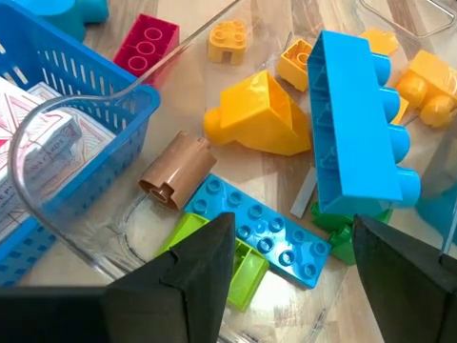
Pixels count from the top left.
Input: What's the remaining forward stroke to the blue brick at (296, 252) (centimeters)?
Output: 7.5 cm
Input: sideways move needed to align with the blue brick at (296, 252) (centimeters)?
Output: 0.9 cm right
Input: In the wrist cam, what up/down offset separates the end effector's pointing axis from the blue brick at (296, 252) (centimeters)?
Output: 6.3 cm down
